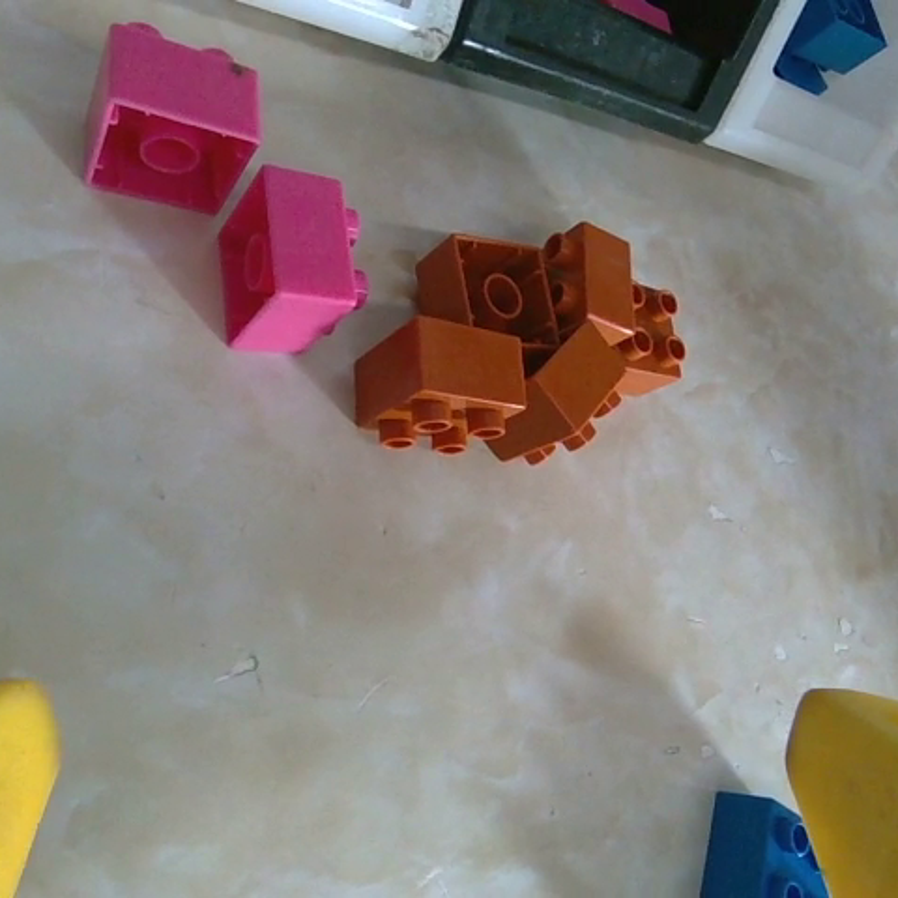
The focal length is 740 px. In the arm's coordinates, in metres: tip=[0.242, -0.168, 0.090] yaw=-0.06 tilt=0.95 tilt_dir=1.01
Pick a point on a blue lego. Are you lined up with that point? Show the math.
Blue lego: pixel (756, 852)
Where the gripper would land if it went straight down: (216, 719)
Offset right in the picture ~ 0.154 m
Offset up in the picture ~ -0.036 m
Picture right, in the arm's axes = (cos(yaw), sin(yaw)) = (cos(-0.06), sin(-0.06)) = (0.998, -0.060)
Picture up, in the arm's axes = (-sin(yaw), cos(yaw)) = (0.060, 0.998)
Move = offset right * picture right + offset up * picture up = 0.154 * (0.998, -0.060) + (-0.036) * (0.060, 0.998) = (0.152, -0.045) m
Target = tip + move = (0.242, -0.168) + (0.152, -0.045) = (0.394, -0.213) m
Length of the move = sqrt(0.152**2 + (-0.045)**2) = 0.159 m
Lined up (within 0.02 m)? 0.159 >= 0.02, so no
